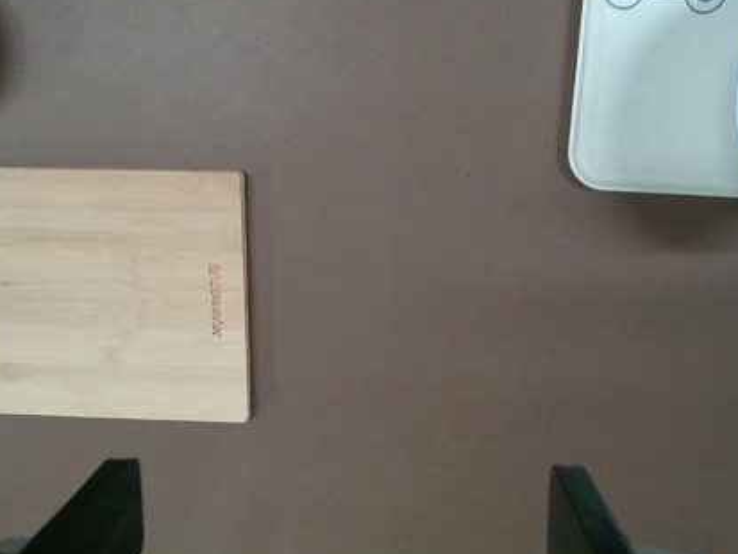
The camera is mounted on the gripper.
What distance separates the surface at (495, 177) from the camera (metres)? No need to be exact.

0.61

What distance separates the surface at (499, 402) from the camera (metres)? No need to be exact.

0.67

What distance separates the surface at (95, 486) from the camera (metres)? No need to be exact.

0.14

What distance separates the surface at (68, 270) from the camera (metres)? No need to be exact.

0.64

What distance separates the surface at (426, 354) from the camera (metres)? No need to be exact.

0.66

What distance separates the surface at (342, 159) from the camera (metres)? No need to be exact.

0.62

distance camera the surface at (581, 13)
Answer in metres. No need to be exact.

0.57

